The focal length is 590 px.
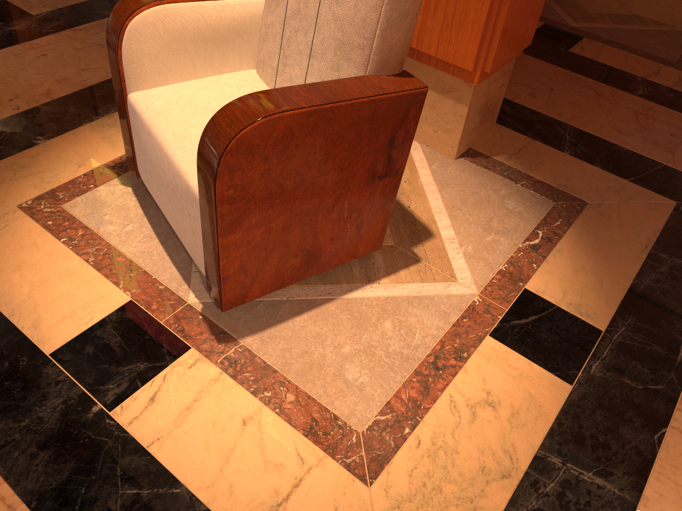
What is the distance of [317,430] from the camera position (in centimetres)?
135

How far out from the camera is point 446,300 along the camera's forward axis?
1.69 meters

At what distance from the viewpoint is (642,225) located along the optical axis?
203 cm

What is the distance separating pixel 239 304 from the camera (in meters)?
1.54

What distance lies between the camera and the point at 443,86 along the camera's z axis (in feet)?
6.87

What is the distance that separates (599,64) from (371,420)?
7.90 feet

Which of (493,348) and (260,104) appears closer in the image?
(260,104)

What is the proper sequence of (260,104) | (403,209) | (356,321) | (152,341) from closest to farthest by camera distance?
(260,104), (152,341), (356,321), (403,209)

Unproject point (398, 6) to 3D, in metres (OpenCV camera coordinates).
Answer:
(0.13, -0.51, 1.34)

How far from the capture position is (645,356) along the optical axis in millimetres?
1604

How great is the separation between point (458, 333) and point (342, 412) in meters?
0.41

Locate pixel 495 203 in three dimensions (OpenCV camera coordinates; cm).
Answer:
(54, -10, 205)

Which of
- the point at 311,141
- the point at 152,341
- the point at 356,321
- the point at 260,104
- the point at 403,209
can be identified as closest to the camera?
the point at 260,104

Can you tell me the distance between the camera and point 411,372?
150 centimetres

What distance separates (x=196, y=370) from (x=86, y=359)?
0.88 ft

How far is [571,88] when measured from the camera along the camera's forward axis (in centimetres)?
276

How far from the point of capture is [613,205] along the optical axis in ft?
6.91

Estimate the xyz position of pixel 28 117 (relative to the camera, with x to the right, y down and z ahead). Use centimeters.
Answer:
(-115, -42, 217)

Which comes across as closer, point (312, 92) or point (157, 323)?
point (312, 92)

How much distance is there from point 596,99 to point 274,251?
192cm

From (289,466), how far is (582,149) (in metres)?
1.75

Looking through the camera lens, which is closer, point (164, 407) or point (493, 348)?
point (164, 407)

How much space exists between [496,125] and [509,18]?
2.07ft
